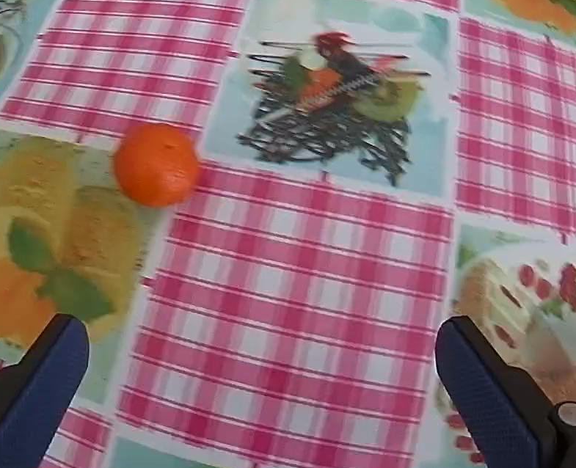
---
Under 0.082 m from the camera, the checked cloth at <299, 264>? nope
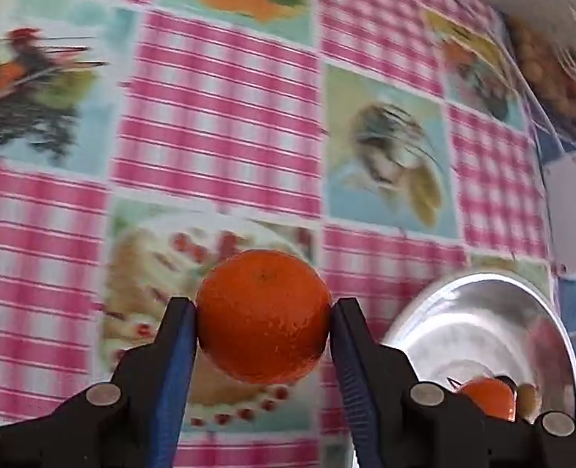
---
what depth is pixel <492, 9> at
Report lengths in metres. about 0.462 m
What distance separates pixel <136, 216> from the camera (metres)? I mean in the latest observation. about 0.219 m
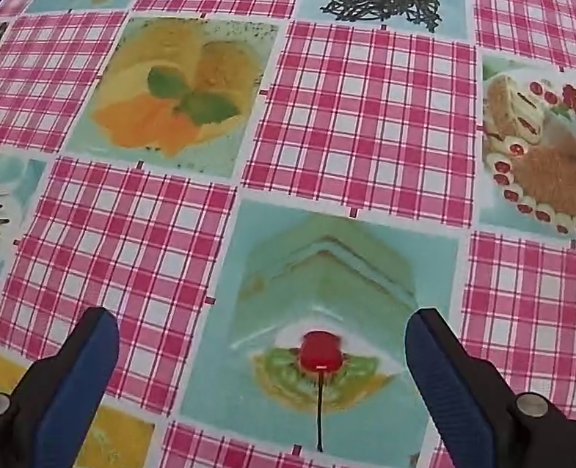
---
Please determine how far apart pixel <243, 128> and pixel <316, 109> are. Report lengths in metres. about 0.043 m
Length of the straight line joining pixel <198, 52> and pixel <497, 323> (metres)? about 0.239 m
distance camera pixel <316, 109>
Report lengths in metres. about 0.249 m
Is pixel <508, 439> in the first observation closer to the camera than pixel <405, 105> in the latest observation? yep
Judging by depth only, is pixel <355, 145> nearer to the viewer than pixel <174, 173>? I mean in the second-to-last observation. nope
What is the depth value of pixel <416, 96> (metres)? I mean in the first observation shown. about 0.216 m
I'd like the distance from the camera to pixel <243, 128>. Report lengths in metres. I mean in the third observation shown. about 0.249 m
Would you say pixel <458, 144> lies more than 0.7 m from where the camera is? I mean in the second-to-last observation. nope
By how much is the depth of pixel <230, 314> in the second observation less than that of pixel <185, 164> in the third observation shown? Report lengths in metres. 0.133 m
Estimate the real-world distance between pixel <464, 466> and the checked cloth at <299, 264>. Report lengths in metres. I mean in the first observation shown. about 0.115 m
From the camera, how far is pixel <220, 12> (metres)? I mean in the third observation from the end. about 0.231 m
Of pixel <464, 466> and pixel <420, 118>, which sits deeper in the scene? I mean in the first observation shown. pixel <420, 118>
